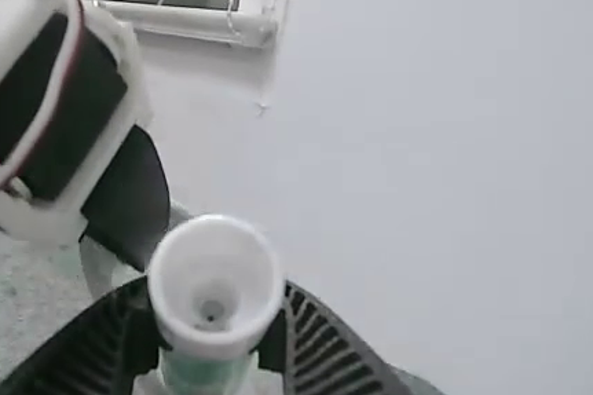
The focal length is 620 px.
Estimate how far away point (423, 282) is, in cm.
51.3
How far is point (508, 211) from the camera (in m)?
0.463
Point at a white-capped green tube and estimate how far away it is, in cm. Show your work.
Pixel: (209, 282)
Endpoints: (156, 320), (283, 304)
Size in pixels = √((283 - 156)² + (320 - 304)²) = 128 px
Actual size ≈ 2.3 cm
Distance = focal length · actual size / size in pixels = 620 · 2.3 / 128 = 11.1 cm
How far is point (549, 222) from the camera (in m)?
0.442
